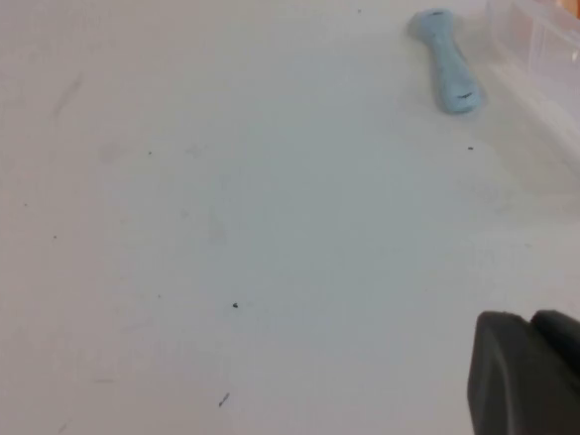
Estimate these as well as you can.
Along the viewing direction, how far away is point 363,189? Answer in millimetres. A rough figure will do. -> 351 millimeters.
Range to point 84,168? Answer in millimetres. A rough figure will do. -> 418 millimeters.
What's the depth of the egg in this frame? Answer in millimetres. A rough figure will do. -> No egg in this image.
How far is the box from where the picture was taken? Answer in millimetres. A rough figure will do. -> 365 millimeters.
